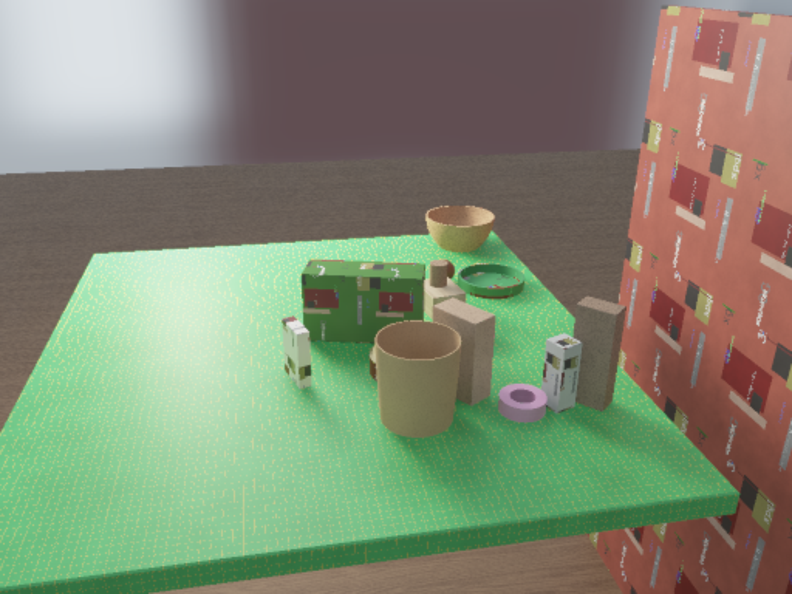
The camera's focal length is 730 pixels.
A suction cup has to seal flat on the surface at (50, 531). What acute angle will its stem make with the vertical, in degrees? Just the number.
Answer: 0
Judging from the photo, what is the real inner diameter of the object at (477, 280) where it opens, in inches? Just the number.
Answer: 4.1
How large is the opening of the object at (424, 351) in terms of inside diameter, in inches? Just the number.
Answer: 3.8
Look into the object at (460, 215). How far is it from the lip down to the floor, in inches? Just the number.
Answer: 2.3
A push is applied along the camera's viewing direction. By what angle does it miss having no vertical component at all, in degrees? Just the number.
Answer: 24
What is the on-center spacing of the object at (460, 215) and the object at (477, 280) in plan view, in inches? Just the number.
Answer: 7.9
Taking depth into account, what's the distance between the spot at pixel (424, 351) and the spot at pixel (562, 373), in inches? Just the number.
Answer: 6.5
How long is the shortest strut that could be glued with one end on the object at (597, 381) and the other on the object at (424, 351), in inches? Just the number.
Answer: 5.6
